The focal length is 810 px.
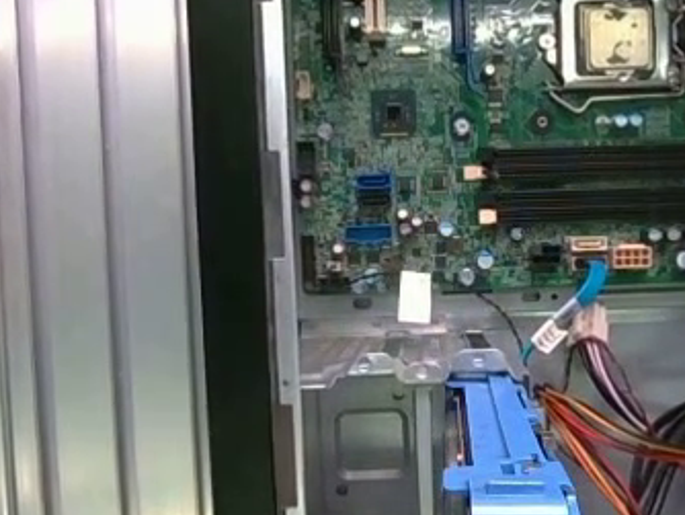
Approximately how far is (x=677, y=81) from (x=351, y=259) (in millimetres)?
183

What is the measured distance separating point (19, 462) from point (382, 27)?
11.37 inches

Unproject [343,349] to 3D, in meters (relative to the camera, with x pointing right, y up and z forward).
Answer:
(0.001, -0.036, 0.319)

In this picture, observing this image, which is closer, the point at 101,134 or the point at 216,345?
the point at 216,345

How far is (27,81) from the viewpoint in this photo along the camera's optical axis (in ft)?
1.432

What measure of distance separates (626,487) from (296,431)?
7.10 inches

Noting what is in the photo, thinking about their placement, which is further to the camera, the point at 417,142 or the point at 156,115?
the point at 156,115

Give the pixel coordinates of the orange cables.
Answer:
(649, 440)

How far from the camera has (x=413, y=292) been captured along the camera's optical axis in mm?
347

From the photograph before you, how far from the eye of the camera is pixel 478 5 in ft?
1.297

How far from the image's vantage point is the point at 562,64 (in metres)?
0.387

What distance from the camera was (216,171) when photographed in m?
0.247

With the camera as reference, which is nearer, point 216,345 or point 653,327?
point 216,345

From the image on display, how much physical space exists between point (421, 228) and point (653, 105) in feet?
0.426

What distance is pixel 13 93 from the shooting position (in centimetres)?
43.7

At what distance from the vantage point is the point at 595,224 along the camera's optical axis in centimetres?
38.7

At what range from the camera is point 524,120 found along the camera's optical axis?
393mm

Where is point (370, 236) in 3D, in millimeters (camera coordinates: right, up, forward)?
(14, 10, 399)
